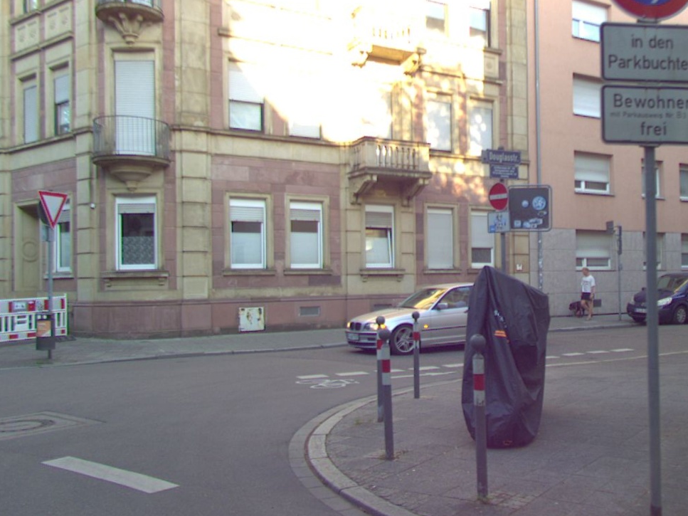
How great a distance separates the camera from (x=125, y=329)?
17877mm

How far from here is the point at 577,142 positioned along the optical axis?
80.3 feet

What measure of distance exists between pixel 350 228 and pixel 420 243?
8.16 feet

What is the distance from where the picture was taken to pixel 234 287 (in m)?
18.9

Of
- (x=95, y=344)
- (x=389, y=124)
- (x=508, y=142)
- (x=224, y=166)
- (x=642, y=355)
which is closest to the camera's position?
(x=642, y=355)

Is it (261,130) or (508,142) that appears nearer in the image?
(261,130)

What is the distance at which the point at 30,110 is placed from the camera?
69.1 feet

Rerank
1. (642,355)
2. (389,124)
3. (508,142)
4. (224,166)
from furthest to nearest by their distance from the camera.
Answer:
(508,142) > (389,124) > (224,166) > (642,355)

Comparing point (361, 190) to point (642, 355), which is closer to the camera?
point (642, 355)

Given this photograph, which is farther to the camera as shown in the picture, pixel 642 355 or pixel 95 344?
pixel 95 344

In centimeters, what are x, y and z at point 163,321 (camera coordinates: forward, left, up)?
(1801, 437, -152)

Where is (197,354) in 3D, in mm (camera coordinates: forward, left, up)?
(15837, 3136, -2038)

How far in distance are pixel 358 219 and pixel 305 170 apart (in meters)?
2.01

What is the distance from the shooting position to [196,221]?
1838 cm

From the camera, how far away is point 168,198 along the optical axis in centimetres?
1823

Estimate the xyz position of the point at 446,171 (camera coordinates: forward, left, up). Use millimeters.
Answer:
(22057, -3224, 2631)

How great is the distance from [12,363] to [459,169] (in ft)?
44.2

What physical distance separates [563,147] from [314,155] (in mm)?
9421

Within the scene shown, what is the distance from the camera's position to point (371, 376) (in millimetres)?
11287

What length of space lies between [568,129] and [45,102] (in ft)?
53.8

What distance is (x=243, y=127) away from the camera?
1951cm

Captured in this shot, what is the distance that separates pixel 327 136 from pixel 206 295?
5528 millimetres

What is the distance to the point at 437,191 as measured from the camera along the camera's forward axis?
2184cm
